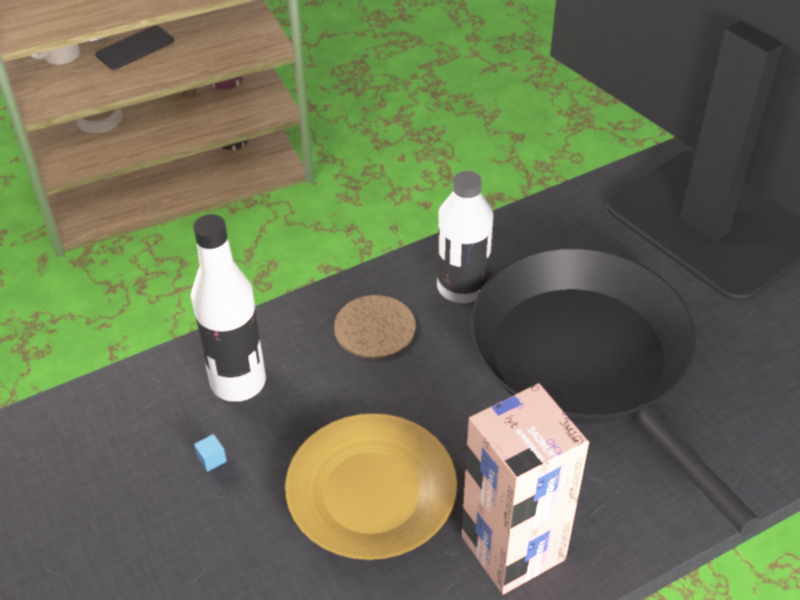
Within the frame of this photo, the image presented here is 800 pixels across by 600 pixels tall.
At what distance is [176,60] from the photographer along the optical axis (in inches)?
89.39

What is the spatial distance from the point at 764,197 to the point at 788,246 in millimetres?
86

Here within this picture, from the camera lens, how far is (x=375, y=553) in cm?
106.2

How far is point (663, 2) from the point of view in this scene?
1.26 meters

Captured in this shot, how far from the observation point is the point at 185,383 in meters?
1.22

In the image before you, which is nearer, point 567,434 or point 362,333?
point 567,434

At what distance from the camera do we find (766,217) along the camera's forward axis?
54.09 inches

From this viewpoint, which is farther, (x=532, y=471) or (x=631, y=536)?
(x=631, y=536)

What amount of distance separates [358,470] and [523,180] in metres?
1.49

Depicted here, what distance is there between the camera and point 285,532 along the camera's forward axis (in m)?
1.10

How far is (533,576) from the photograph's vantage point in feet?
3.48

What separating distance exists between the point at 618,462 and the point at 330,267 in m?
1.27

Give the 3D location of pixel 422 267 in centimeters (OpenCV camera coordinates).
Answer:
(2.7, -3.8, 133.6)

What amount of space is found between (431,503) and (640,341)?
31.6 cm

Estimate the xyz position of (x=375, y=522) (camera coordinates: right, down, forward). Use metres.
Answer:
(-0.024, 0.216, 1.100)

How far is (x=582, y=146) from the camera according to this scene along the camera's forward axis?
8.531 feet

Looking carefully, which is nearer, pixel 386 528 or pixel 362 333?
pixel 386 528
